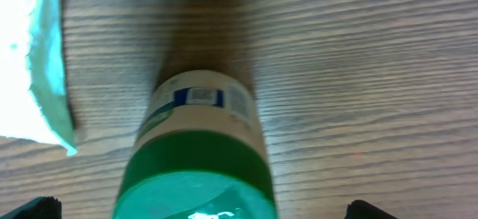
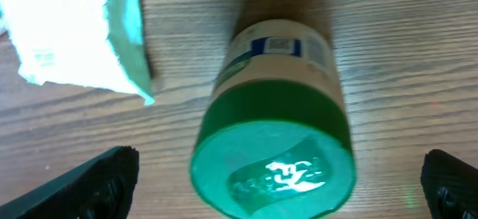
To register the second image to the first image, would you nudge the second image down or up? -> down
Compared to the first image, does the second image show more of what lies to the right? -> no
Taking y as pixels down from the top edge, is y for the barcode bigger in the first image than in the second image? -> yes
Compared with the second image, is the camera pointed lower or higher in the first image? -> higher
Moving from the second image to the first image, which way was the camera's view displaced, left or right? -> right
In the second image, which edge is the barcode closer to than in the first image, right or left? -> right
